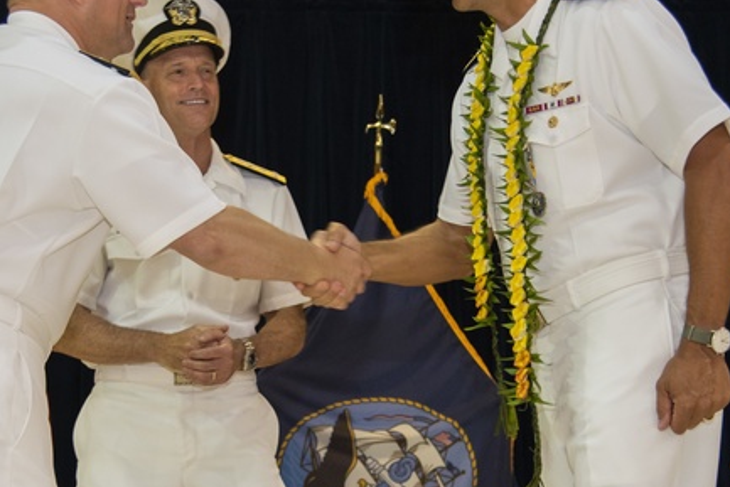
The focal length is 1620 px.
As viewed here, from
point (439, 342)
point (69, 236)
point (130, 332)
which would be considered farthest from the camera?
point (439, 342)

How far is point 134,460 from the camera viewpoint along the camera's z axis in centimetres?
384

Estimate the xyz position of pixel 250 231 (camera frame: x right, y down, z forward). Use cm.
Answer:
(-21, -2, 294)

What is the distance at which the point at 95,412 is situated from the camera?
3936mm

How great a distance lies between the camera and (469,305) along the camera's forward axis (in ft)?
21.1

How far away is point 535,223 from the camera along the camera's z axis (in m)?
3.03

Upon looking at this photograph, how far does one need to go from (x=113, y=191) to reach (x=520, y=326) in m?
0.83

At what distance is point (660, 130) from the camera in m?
2.88

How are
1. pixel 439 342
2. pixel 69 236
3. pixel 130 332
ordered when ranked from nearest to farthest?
1. pixel 69 236
2. pixel 130 332
3. pixel 439 342

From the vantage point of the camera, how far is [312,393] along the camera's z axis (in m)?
5.78

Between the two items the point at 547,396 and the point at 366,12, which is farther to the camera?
the point at 366,12

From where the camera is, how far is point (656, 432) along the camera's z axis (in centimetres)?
278

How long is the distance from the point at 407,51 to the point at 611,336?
3930mm

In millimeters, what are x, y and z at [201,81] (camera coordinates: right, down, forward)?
(-429, -423, 4257)

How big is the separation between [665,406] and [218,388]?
1.46 metres

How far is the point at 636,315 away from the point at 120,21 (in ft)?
3.69

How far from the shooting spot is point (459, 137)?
3.39 meters

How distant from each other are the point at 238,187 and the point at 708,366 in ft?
6.05

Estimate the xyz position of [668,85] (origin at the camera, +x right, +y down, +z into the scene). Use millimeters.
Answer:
(523, -272, 2863)

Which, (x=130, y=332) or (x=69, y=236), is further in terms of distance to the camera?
(x=130, y=332)

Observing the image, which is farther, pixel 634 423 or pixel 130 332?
pixel 130 332

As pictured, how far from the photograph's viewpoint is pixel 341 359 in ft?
19.1

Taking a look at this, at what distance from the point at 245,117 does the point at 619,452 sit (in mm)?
3975
